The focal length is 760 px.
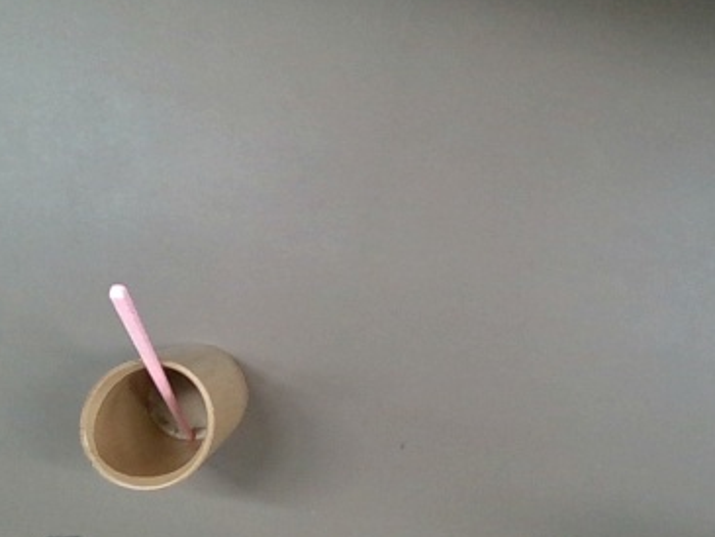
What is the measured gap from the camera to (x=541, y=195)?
0.574 m

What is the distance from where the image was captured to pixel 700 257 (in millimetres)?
570

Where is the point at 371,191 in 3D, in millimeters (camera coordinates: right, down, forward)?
(10, -58, 577)

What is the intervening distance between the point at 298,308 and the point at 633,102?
298mm

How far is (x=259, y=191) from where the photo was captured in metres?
0.580

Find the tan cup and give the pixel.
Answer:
(159,418)

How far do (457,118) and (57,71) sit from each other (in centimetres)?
30.8

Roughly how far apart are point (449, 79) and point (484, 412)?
0.833ft

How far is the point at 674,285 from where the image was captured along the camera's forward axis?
571mm

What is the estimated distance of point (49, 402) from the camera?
583 mm

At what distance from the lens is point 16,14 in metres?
0.585

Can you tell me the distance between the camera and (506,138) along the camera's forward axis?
1.886ft

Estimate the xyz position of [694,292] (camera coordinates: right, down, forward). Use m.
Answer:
(0.255, 0.019, 0.570)

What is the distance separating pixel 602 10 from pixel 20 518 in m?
0.592

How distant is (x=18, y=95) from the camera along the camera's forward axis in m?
0.584
